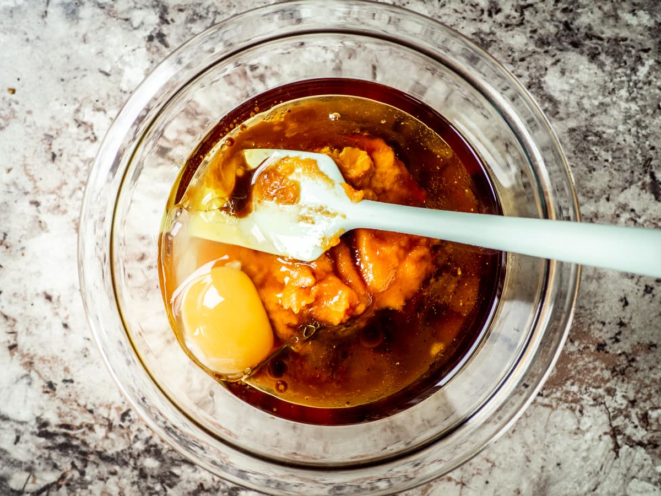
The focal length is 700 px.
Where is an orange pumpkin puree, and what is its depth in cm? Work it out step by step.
Position in the image: (342, 262)
Endpoints: (267, 310), (417, 187)
Span in pixels = √((417 − 267)² + (310 − 187)²) = 194 px
Real span ≈ 7.7 cm
Depth = focal length × real span / span in pixels = 700 × 7.7 / 194 = 27.8 cm
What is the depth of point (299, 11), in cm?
27.7
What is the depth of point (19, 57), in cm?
31.1
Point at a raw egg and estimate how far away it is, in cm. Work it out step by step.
Position in the image: (223, 320)
Endpoints: (201, 267), (244, 370)
Span in pixels = √((244 − 201)² + (370 − 267)²) = 112 px
Real span ≈ 4.5 cm
Depth = focal length × real span / span in pixels = 700 × 4.5 / 112 = 28.1 cm
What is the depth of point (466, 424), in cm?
28.3
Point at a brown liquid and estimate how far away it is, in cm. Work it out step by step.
Position in the image: (381, 335)
Endpoints: (355, 81), (384, 414)
Span in pixels = √((384 − 355)² + (414 − 81)²) = 334 px
Real span ≈ 14.2 cm
Depth = focal length × real span / span in pixels = 700 × 14.2 / 334 = 29.8 cm
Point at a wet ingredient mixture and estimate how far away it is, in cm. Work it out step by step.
Position in the image: (350, 288)
Endpoints: (292, 418), (377, 85)
Span in pixels = √((377 − 292)² + (418 − 85)²) = 344 px
Real span ≈ 14.3 cm
Depth = focal length × real span / span in pixels = 700 × 14.3 / 344 = 29.1 cm
